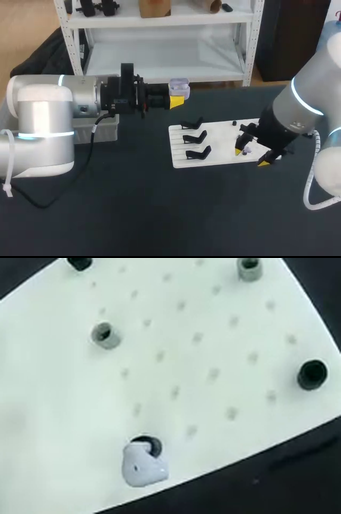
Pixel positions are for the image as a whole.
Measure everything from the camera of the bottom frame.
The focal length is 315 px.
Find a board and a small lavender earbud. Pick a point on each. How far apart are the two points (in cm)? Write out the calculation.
Board: pixel (169, 314), depth ≈ 15.2 cm
Small lavender earbud: pixel (142, 464), depth ≈ 11.5 cm
Offset across the image ≈ 7.1 cm
Depth offset = 15.2 - 11.5 = 3.7 cm
Total distance = √(offset across the image² + depth offset²) = √(7.1² + 3.7²) = 8.0 cm
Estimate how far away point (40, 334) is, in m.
0.18
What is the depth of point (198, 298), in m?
0.15
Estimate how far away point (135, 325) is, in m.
0.16
